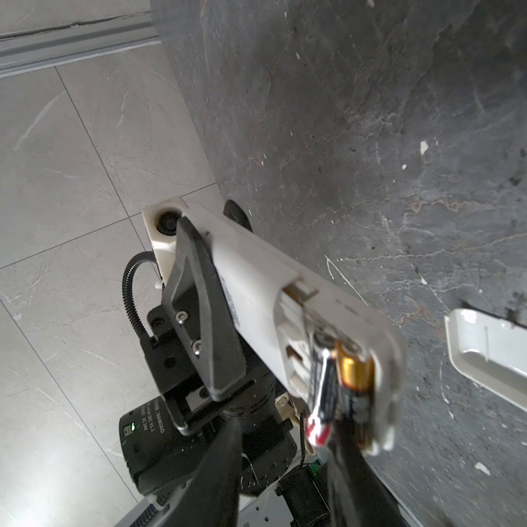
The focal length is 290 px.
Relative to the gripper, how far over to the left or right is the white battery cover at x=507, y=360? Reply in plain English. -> To line the gripper up with the white battery cover at x=507, y=360, it needs to move 0.119 m right.
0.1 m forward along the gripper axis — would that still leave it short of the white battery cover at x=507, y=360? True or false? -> false
